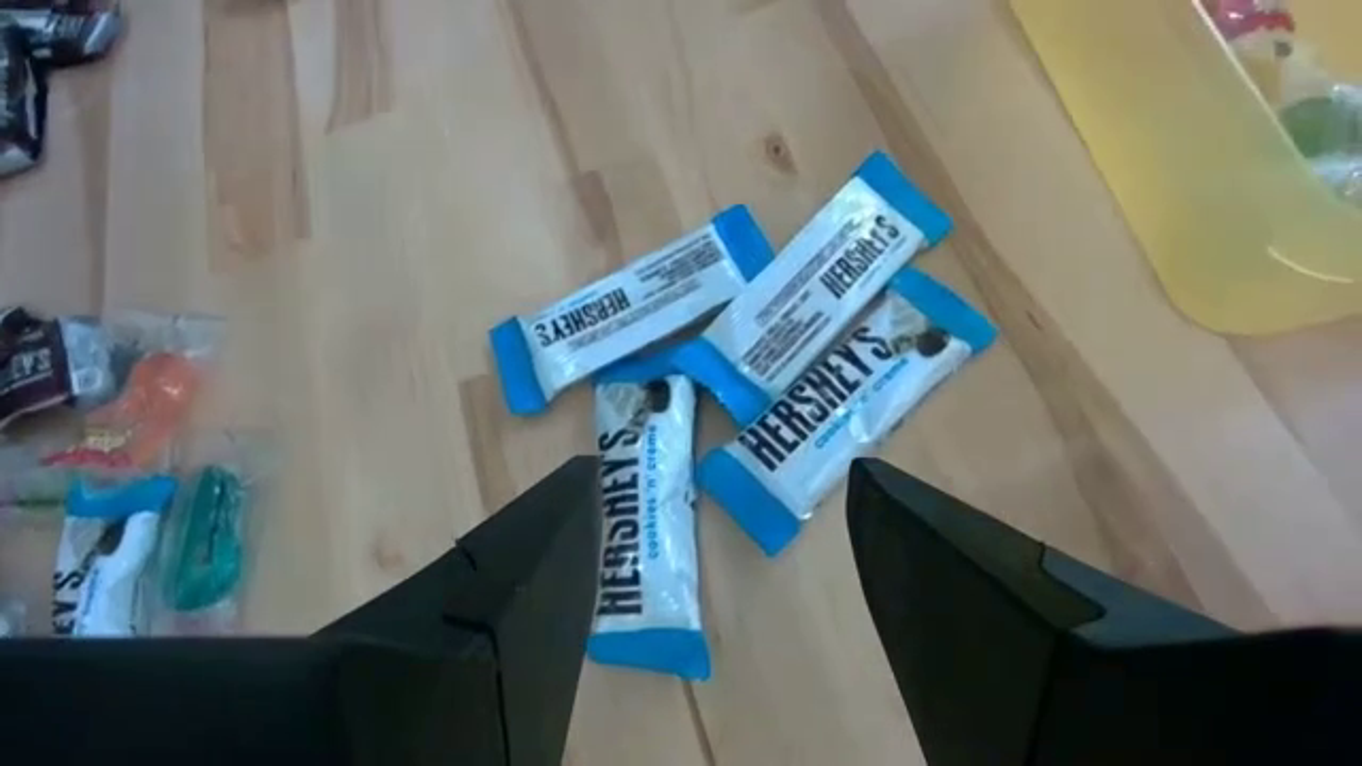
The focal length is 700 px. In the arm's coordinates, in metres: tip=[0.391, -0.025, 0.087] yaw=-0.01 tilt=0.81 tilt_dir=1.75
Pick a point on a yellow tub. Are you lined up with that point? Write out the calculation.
Yellow tub: pixel (1246, 230)
Where the gripper would land if lowered straight down: (780, 582)
Gap right in the image ≈ 0.115 m
Gap up in the image ≈ 0.070 m
Image right, in the arm's axes = (cos(yaw), sin(yaw)) = (cos(-0.01), sin(-0.01)) = (1.000, -0.010)
Image up, in the arm's axes = (-sin(yaw), cos(yaw)) = (0.010, 1.000)
Move = gap right × image right + gap up × image up = 0.115 × (1.000, -0.010) + 0.070 × (0.010, 1.000) = (0.116, 0.069) m
Target = tip + move = (0.391, -0.025) + (0.116, 0.069) = (0.507, 0.044) m
Distance to move = √(0.116² + 0.069²) = 0.135 m
Lined up (within 0.02 m)? 0.135 ≥ 0.02, so no
